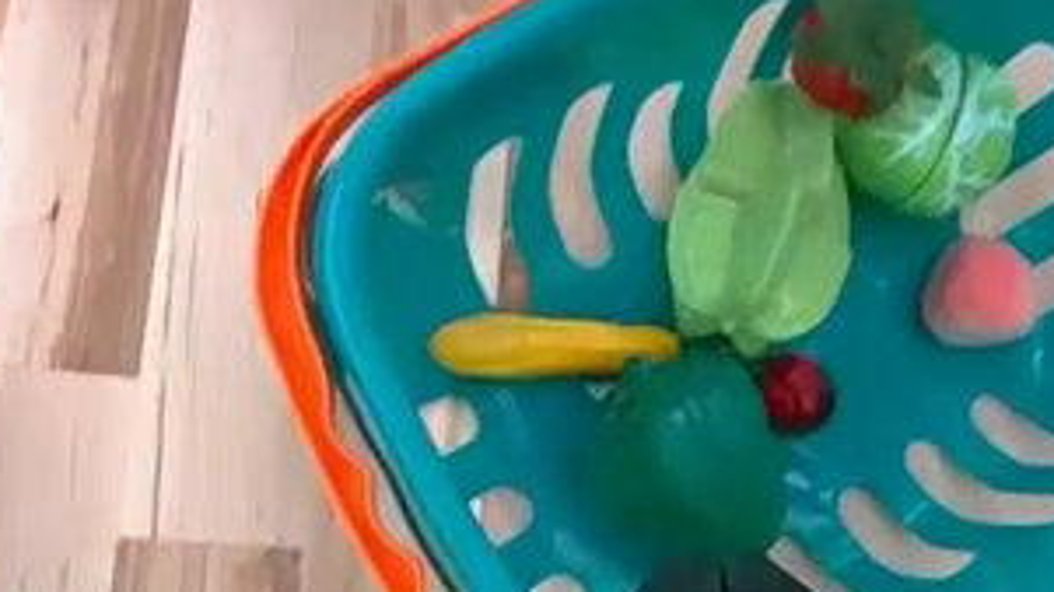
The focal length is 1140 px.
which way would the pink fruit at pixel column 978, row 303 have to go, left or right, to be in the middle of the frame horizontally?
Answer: left
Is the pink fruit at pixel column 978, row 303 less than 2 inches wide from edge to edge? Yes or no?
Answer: yes
